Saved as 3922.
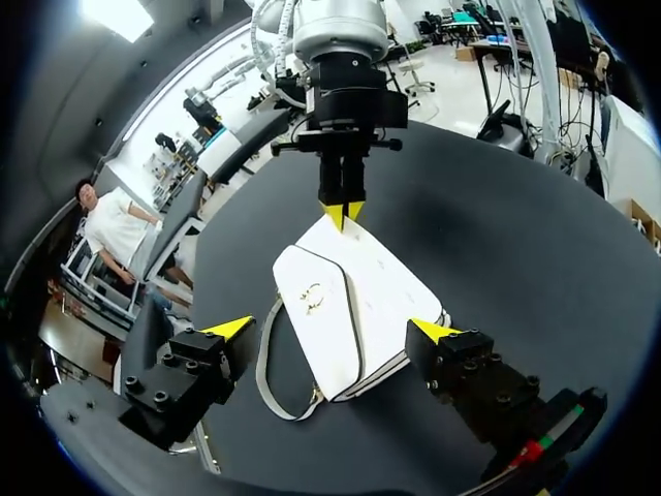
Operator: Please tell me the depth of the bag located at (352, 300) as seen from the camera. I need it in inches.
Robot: 8.0
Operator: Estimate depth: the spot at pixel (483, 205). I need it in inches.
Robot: 9.2
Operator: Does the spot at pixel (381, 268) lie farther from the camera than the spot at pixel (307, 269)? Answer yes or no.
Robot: No
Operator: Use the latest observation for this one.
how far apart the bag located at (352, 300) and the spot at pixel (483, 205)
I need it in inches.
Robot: 8.4
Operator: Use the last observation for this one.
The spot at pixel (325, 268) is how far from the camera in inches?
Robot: 9.3
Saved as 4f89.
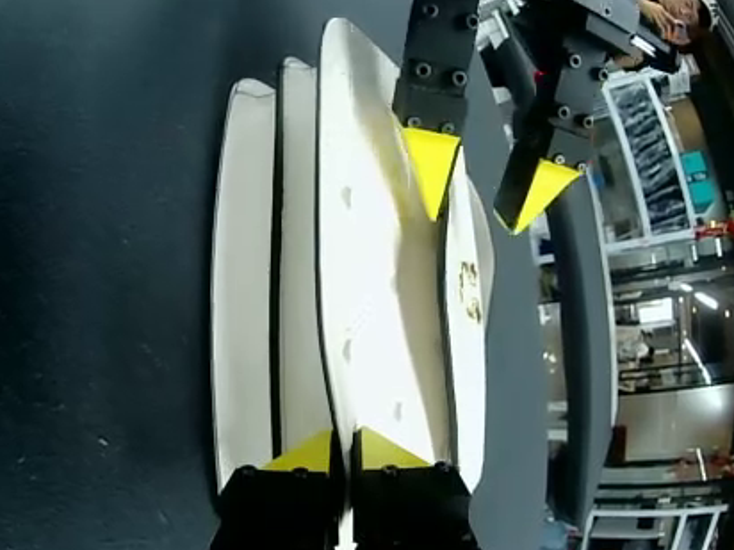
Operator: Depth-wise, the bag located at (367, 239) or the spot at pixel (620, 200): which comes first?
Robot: bag located at (367, 239)
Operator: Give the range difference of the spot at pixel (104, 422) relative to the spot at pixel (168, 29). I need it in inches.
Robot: -1.4
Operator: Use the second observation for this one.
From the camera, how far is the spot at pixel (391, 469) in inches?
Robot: 3.2
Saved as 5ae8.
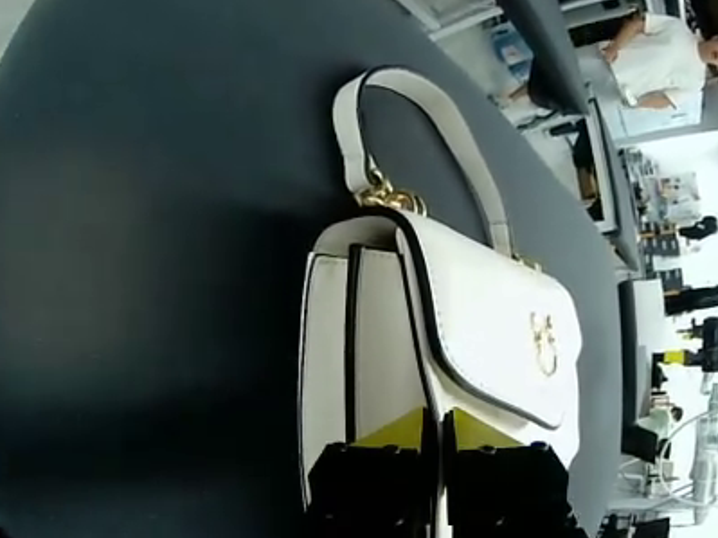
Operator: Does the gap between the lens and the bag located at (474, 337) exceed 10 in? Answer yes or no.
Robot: No
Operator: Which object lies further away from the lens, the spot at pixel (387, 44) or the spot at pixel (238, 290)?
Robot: spot at pixel (387, 44)
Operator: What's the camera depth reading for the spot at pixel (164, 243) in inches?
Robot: 4.6
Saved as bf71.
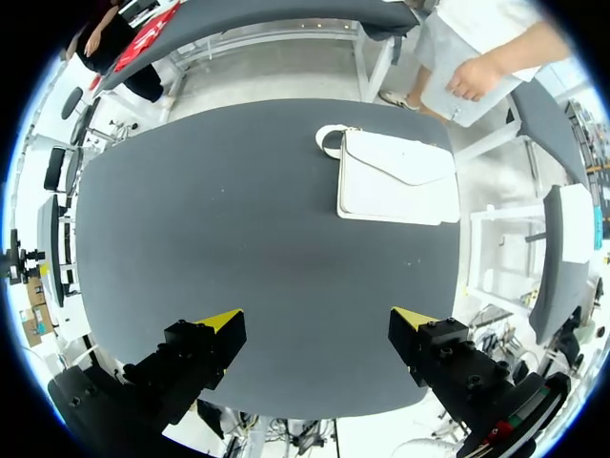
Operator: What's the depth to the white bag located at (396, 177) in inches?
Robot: 10.1
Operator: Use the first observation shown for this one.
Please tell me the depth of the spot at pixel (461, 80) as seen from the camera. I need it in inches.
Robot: 74.8
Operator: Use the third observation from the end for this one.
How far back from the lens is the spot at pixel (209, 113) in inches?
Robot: 5.6
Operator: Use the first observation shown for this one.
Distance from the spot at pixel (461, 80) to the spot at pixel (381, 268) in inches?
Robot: 130.6
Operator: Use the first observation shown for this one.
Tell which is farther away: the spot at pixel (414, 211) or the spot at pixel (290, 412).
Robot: spot at pixel (414, 211)
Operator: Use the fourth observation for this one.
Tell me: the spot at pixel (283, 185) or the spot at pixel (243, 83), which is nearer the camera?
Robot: spot at pixel (283, 185)
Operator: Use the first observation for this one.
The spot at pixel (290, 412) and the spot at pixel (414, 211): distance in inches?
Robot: 12.7
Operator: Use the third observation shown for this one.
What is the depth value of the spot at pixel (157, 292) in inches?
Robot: 4.5
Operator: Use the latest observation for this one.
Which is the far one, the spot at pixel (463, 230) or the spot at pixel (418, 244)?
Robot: spot at pixel (463, 230)
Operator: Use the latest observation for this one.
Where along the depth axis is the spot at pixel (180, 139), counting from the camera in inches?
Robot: 12.7
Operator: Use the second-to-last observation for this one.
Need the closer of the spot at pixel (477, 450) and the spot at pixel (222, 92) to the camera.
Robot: spot at pixel (477, 450)
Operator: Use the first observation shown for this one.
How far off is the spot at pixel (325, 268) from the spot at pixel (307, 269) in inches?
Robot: 1.2
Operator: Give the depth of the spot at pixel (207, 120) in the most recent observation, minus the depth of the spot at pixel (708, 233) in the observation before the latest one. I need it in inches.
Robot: -102.4
